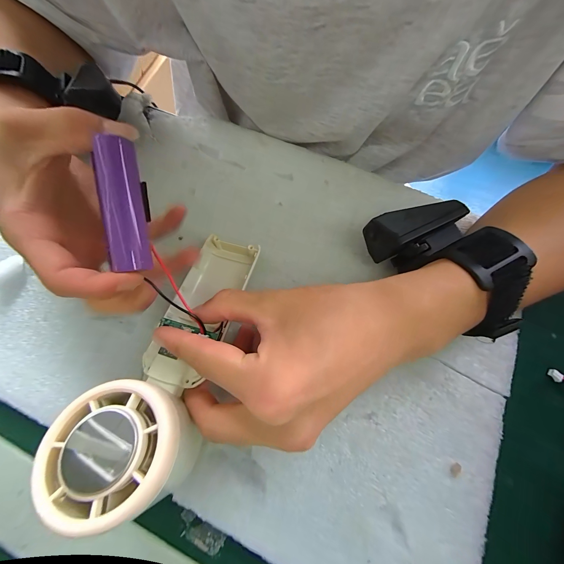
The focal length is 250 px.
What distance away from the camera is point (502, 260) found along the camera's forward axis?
0.131 meters

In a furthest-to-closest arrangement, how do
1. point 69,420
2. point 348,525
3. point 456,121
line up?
point 456,121
point 348,525
point 69,420

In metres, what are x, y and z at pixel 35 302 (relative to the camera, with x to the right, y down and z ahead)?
(-0.185, 0.016, 0.187)

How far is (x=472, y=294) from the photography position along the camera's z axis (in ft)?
0.436

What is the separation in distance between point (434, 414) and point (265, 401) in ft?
0.415

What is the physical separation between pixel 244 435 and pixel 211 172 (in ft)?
0.686

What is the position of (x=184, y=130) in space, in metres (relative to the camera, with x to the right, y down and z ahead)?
(-0.094, -0.146, 0.240)

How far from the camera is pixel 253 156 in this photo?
23.0 cm

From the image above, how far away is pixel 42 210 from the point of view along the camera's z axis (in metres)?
0.132

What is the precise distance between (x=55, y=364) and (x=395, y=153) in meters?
0.318

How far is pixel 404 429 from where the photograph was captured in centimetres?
15.7

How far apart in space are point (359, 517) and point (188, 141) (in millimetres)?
311

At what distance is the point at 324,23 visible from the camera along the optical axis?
0.141 metres

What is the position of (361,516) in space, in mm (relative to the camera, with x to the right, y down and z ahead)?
(45, 132, 140)

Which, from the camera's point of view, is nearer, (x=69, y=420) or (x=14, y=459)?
(x=69, y=420)

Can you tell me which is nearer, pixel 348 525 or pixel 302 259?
pixel 348 525

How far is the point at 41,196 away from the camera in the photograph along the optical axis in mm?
132

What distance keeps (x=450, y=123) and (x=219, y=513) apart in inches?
12.49

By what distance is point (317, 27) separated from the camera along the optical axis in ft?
0.472

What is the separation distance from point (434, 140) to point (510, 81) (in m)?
0.059

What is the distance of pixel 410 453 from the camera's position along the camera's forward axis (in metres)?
0.152

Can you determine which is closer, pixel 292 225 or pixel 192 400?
pixel 192 400

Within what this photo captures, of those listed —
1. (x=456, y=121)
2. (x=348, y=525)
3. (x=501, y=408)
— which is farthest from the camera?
(x=456, y=121)
